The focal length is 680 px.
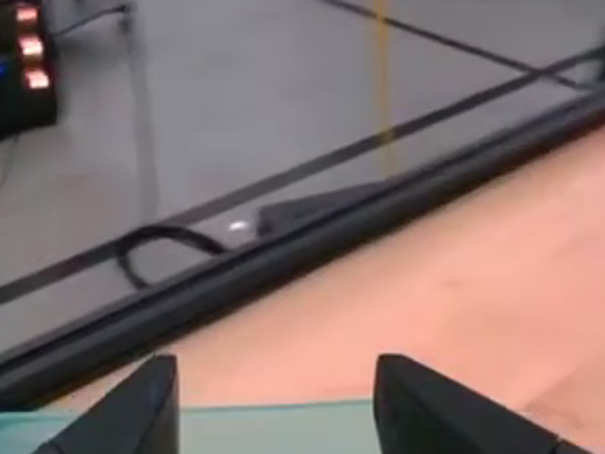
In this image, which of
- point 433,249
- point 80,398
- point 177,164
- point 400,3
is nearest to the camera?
point 80,398

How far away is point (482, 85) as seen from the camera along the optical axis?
2577mm

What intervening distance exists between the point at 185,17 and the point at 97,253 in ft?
6.042

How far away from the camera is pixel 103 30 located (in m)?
3.064

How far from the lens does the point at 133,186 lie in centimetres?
197.7

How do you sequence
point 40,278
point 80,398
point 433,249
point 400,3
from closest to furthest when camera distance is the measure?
point 80,398 → point 433,249 → point 40,278 → point 400,3

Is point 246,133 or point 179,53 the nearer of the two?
point 246,133

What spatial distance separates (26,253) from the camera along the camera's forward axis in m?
1.692

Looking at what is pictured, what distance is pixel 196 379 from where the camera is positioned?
28.4cm

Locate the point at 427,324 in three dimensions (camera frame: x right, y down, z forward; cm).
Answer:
(5.5, 4.5, 31.7)

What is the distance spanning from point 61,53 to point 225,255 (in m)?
2.817

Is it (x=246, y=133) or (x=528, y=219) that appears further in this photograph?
(x=246, y=133)

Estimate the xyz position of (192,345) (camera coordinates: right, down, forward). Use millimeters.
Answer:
(-50, 53, 300)

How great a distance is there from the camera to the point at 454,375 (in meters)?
0.291

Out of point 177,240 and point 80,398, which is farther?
point 177,240

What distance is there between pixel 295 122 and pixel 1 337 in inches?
48.40

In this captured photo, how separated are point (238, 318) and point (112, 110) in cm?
223.0

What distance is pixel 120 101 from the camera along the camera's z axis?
244.8 cm

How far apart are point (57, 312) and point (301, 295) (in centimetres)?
131.5

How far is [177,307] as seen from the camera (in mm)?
298

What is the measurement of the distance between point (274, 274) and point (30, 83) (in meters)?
2.172

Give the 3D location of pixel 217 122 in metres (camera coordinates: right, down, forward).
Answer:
(-0.294, -0.350, 2.305)

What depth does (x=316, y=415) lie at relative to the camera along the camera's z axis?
208 millimetres
